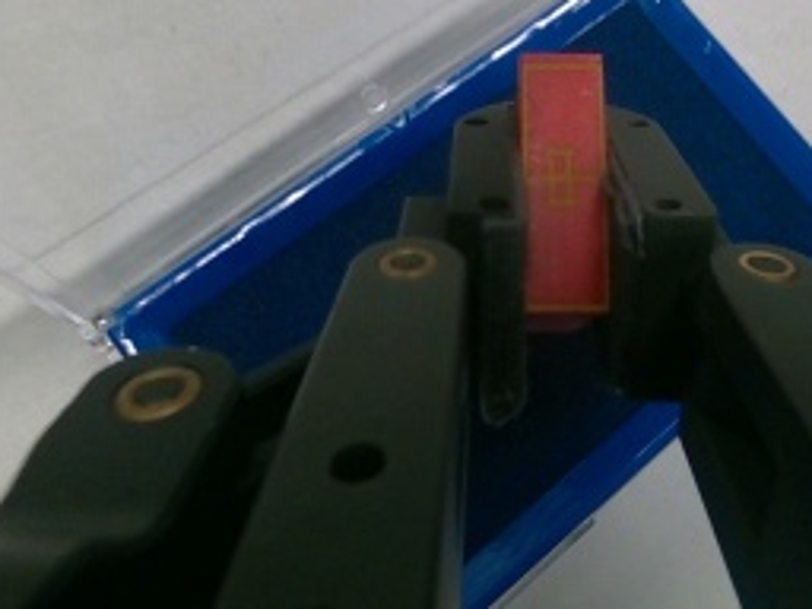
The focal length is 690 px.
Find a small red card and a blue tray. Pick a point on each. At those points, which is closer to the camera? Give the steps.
Small red card: at (563, 157), depth ≈ 10.1 cm
Blue tray: at (242, 302), depth ≈ 12.8 cm
Depths: 10.1 < 12.8
Closer: small red card
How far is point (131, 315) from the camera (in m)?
0.12
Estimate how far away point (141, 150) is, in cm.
14.7
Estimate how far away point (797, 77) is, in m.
0.17
